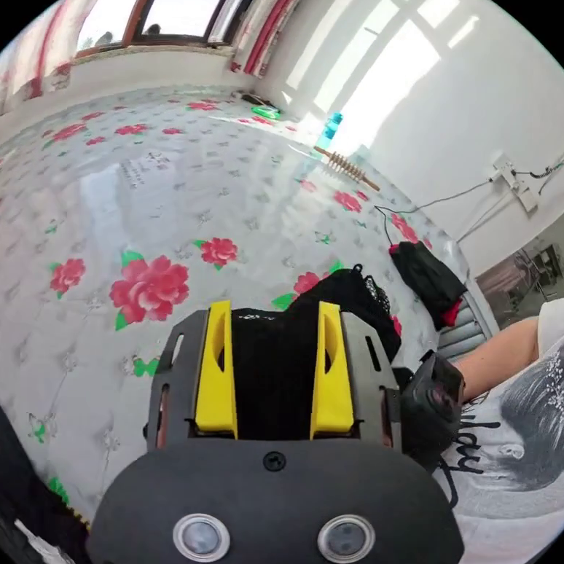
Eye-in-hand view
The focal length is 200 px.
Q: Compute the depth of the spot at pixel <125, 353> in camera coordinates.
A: Depth: 24.1cm.
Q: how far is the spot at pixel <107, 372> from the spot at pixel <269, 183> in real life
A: Straight line: 63.5cm.
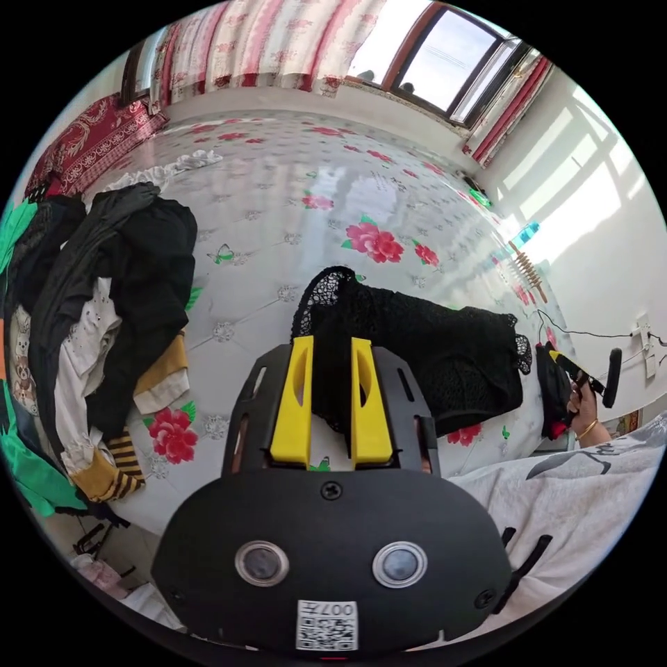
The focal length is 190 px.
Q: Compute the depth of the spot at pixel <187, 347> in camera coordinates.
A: Depth: 23.4cm.
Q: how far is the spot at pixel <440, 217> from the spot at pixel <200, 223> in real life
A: Straight line: 75.6cm.
